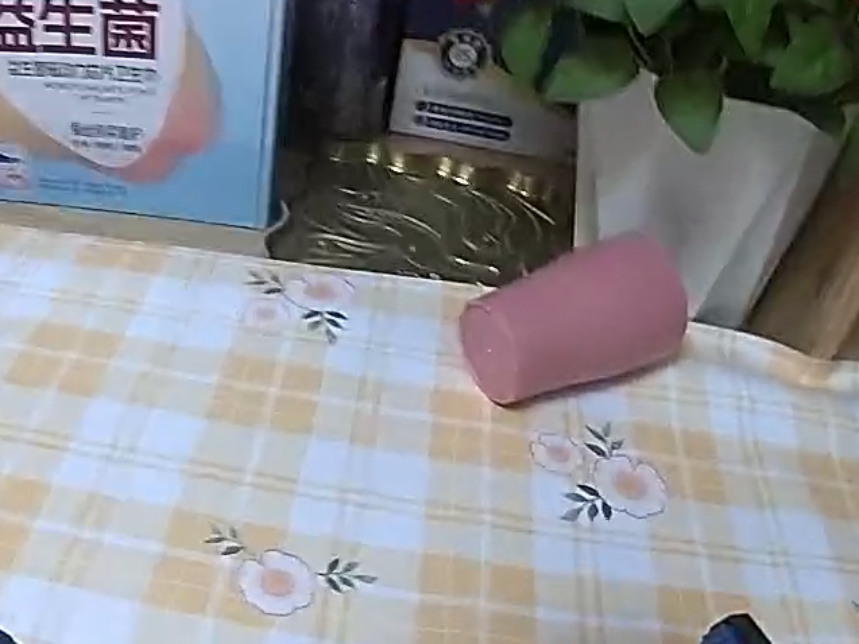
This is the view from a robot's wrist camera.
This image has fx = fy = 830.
[request] How far does the camera sit from the pink cup at 604,310?
A. 0.55 meters
B. 0.39 meters
C. 1.08 meters
D. 0.77 meters
[reply] B
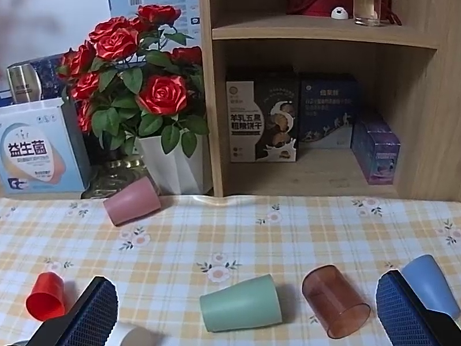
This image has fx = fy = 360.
[request] How far does the camera sit from the white flowerpot at 177,174?
A. 1.28 meters
B. 3.95 meters
C. 0.73 meters
D. 2.25 meters
[reply] C
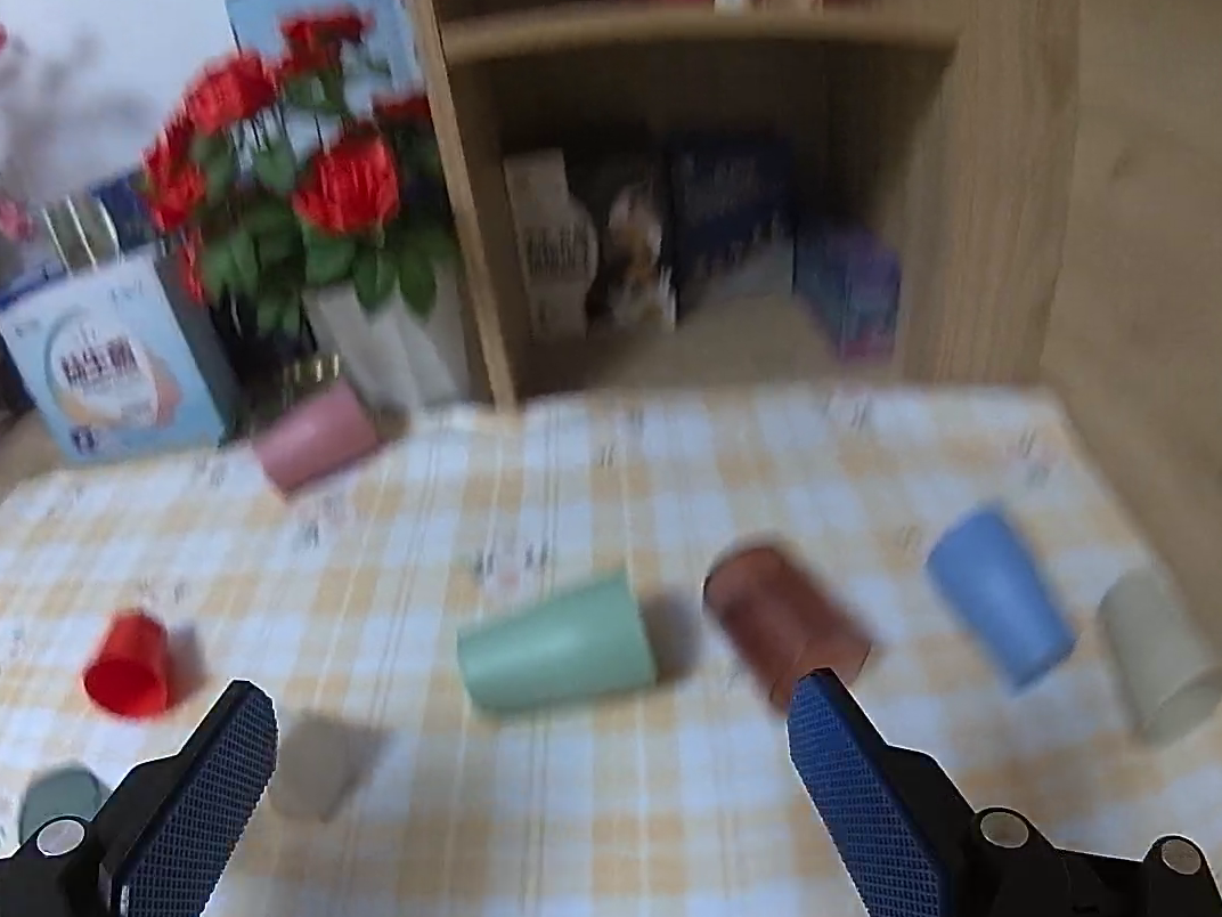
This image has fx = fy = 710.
[request] How far does the camera sit from the white flowerpot at 407,360?
A. 0.63 meters
B. 0.30 meters
C. 1.32 meters
D. 0.14 meters
[reply] A
